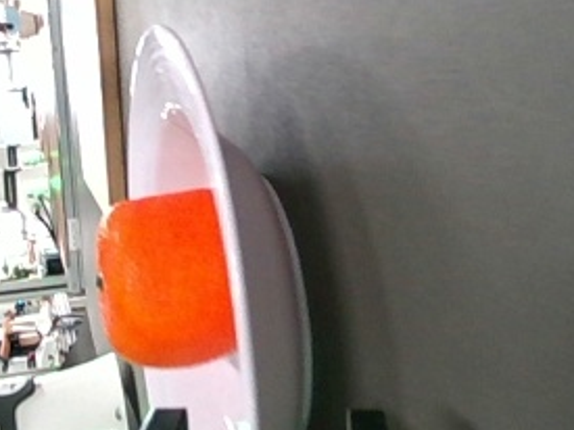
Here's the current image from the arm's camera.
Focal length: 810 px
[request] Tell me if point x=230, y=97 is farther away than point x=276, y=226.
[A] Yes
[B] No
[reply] A
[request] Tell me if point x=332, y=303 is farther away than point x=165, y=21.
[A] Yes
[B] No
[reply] B
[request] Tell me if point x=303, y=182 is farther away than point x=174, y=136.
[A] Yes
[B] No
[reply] B
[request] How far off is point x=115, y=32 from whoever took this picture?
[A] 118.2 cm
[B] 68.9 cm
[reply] B
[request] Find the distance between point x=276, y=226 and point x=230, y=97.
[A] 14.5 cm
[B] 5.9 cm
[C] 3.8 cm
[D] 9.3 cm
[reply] D
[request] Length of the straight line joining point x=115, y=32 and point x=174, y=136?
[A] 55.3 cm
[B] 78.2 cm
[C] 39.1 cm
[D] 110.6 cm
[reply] C
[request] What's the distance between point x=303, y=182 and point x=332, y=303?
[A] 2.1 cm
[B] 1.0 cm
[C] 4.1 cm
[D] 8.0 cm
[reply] C
